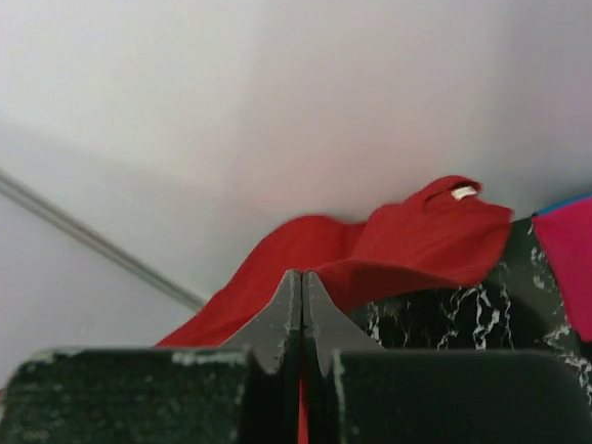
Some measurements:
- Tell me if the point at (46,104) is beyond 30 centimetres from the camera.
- Yes.
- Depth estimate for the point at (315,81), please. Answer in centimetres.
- The camera sees the point at (315,81) at a depth of 56.3 centimetres.
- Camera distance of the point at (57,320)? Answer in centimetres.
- The point at (57,320) sits 86.5 centimetres from the camera.
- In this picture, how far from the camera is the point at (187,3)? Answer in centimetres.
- Measured from the camera, the point at (187,3) is 50.3 centimetres away.
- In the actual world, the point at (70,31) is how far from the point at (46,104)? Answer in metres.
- The point at (70,31) and the point at (46,104) sit about 0.163 metres from each other.
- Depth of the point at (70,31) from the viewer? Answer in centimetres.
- The point at (70,31) sits 55.5 centimetres from the camera.
